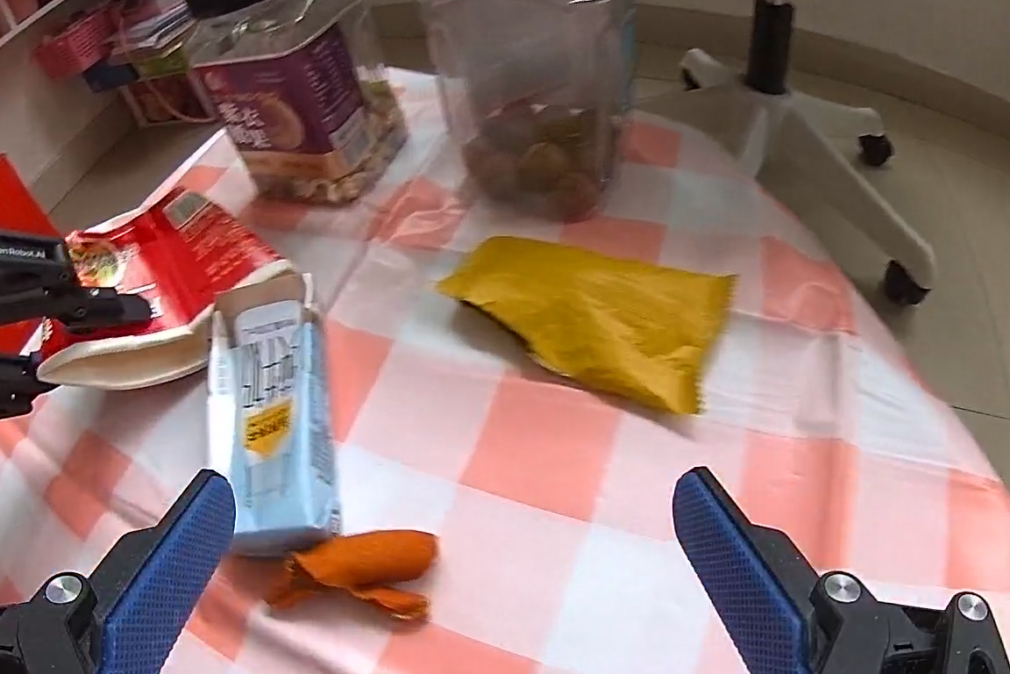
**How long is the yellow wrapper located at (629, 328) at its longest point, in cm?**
11.6 centimetres

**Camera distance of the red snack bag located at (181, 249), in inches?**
10.8 inches

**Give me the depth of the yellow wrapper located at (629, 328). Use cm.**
22.8 centimetres

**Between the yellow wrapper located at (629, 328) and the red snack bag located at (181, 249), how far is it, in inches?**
9.4 inches

